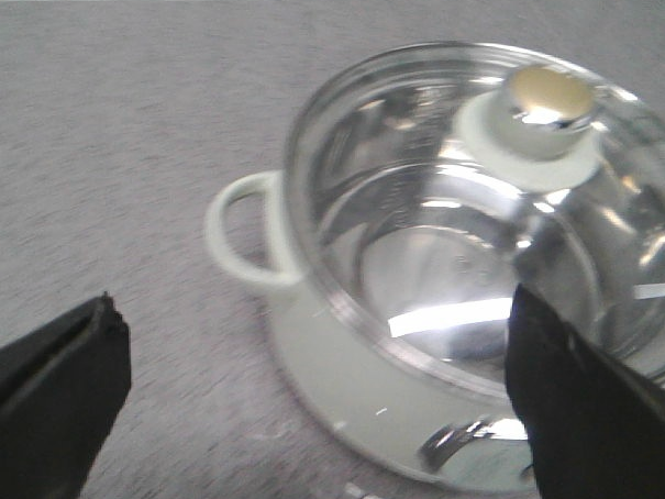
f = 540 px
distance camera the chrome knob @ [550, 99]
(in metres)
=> 0.236m.
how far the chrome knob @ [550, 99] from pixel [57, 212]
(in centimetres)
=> 36.1cm.
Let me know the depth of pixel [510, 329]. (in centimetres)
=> 10.6cm.
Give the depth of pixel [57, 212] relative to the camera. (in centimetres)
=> 42.0cm.
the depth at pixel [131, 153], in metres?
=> 0.463m.
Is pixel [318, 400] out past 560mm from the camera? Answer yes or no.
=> No.
